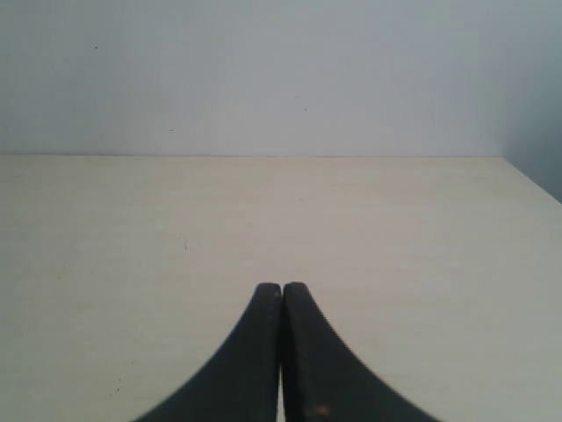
<question>What's the depth of the point at (371, 124) in this frame?
[1] 997mm
[2] 652mm</question>
<answer>2</answer>
<question>What's the depth of the point at (142, 112) in this frame?
[1] 641mm
[2] 1314mm
[3] 918mm
[4] 1880mm</question>
<answer>1</answer>
<question>What's the depth of the point at (262, 33) in this frame?
[1] 593mm
[2] 1185mm
[3] 4735mm
[4] 2369mm</question>
<answer>1</answer>
<question>What's the depth of the point at (280, 165) in this frame?
[1] 647mm
[2] 457mm
[3] 323mm
[4] 915mm</question>
<answer>1</answer>
<question>What's the depth of the point at (36, 137) in this frame?
[1] 655mm
[2] 1399mm</question>
<answer>1</answer>
